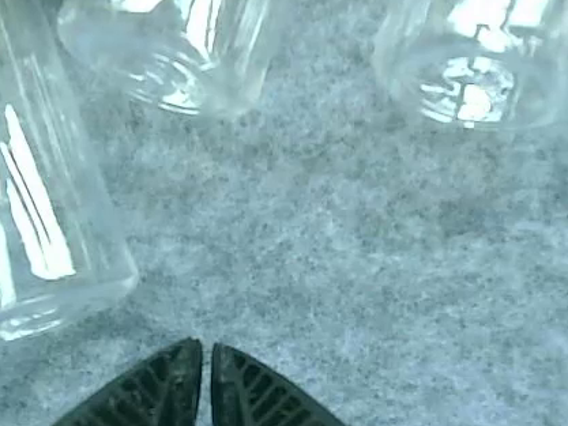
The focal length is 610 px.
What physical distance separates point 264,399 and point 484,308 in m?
0.057

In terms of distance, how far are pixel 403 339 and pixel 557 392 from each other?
0.111 ft

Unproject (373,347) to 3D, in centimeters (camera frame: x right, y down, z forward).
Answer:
(2.0, 3.0, 13.5)

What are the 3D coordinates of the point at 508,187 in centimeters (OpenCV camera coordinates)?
(5.0, -0.6, 14.2)

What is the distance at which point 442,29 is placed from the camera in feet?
0.490

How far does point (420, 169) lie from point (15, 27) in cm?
10.2

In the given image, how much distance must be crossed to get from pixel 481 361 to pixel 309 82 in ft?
0.242

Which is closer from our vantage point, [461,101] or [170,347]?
[170,347]

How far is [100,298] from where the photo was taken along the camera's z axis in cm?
13.6

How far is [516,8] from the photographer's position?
15.1 centimetres

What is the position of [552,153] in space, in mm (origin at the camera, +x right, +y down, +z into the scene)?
(60, -13, 144)

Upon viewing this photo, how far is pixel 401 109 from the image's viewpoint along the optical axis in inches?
5.73

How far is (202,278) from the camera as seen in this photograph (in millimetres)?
137

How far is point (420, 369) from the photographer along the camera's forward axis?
0.134 metres

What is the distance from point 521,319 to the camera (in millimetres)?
137

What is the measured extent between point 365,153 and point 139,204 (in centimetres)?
5.4

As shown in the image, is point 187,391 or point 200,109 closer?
point 187,391

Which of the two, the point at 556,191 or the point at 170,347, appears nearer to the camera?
the point at 170,347

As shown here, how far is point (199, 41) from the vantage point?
0.146 m

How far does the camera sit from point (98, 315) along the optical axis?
0.444 ft
